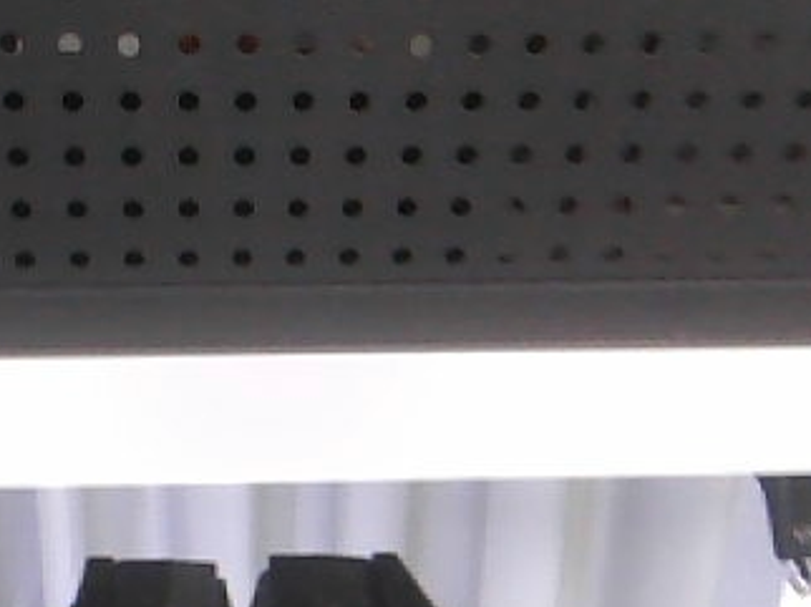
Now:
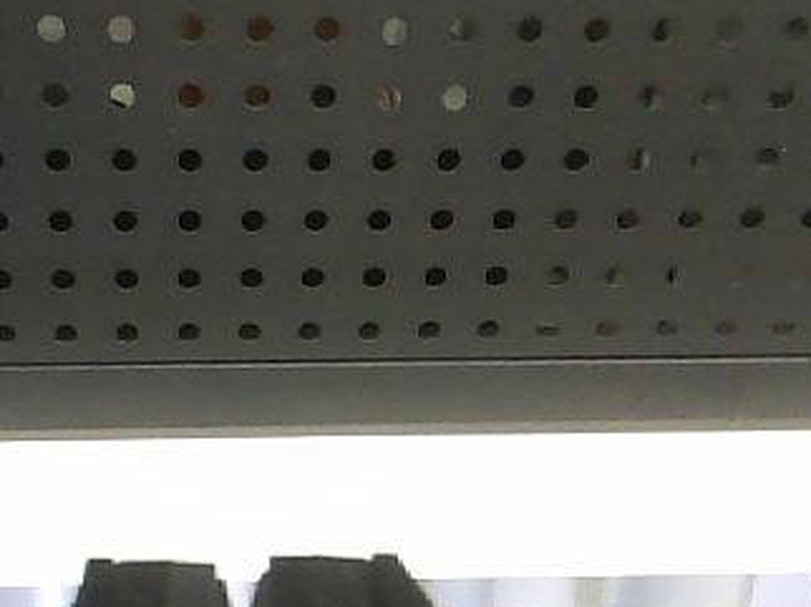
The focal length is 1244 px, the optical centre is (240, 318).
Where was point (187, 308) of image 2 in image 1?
[187, 236]
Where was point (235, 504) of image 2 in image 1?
[230, 412]
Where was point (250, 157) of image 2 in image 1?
[241, 99]
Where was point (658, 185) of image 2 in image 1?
[601, 123]
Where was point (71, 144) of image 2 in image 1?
[84, 87]
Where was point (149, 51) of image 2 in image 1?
[152, 4]
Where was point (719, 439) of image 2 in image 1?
[662, 356]
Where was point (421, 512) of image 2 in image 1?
[395, 418]
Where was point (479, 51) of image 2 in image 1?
[441, 3]
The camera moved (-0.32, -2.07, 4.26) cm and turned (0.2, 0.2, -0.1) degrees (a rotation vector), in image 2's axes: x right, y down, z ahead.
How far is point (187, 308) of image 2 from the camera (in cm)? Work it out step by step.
In image 1: (187, 236)
Lens distortion: small
Without the rotation = (187, 236) rotated by (-0.2, -0.2, 0.1) degrees = (183, 240)
Disparity in y = 240 - 308 = -68 px
Pixels from centre = 240 - 318 = -78 px
Depth = (focal length * move down - pixels from centre * move ahead) / disparity = (1244 * (-2.07) - (-78) * 4.26) / (-68) = (-2575.08 - (-332.28)) / (-68) = -2242.8 / (-68) = 33.0 cm
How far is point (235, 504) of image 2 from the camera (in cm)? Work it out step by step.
In image 1: (230, 412)
Lens distortion: small
Without the rotation = (230, 412) rotated by (-0.2, -0.2, 0.1) degrees = (225, 416)
Disparity in y = 416 - 504 = -88 px
Pixels from centre = 416 - 318 = 98 px
Depth = (focal length * move down - pixels from centre * move ahead) / disparity = (1244 * (-2.07) - 98 * 4.26) / (-88) = (-2575.08 - 417.48) / (-88) = -2992.56 / (-88) = 34.0 cm
